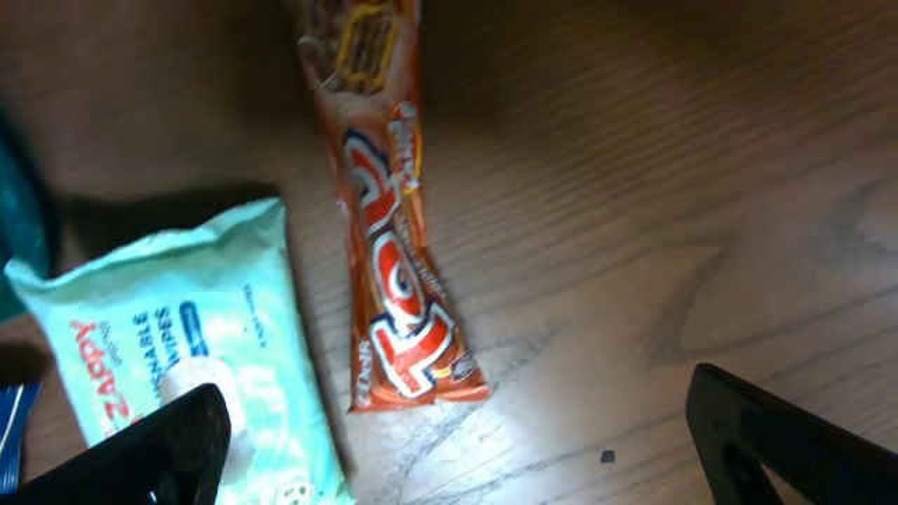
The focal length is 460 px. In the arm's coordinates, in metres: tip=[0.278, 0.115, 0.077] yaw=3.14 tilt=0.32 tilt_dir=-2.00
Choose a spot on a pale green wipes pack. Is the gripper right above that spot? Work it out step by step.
Pale green wipes pack: at (197, 351)
Going straight down, the gripper lands at: (422, 333)
Offset right in the picture ≈ -0.071 m
Offset up in the picture ≈ -0.004 m
Picture right, in the arm's axes = (cos(yaw), sin(yaw)) = (cos(3.14), sin(3.14)) = (-1.000, 0.002)
Picture up, in the arm's axes = (-sin(yaw), cos(yaw)) = (-0.002, -1.000)
Move = offset right × picture right + offset up × picture up = -0.071 × (-1.000, 0.002) + (-0.004) × (-0.002, -1.000) = (0.071, 0.004) m
Target = tip + move = (0.278, 0.115) + (0.071, 0.004) = (0.349, 0.119) m
Distance to move = √(0.071² + 0.004²) = 0.071 m
Lined up (within 0.02 m)? 0.071 ≥ 0.02, so no
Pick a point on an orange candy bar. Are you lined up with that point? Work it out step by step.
Orange candy bar: at (400, 281)
Going straight down, the gripper lands at: (422, 333)
Offset right in the picture ≈ -0.007 m
Offset up in the picture ≈ 0.017 m
Picture right, in the arm's axes = (cos(yaw), sin(yaw)) = (cos(3.14), sin(3.14)) = (-1.000, 0.002)
Picture up, in the arm's axes = (-sin(yaw), cos(yaw)) = (-0.002, -1.000)
Move = offset right × picture right + offset up × picture up = -0.007 × (-1.000, 0.002) + 0.017 × (-0.002, -1.000) = (0.007, -0.017) m
Target = tip + move = (0.278, 0.115) + (0.007, -0.017) = (0.285, 0.098) m
Distance to move = √(0.007² + (-0.017)²) = 0.018 m
Lined up (within 0.02 m)? 0.018 < 0.02, so yes
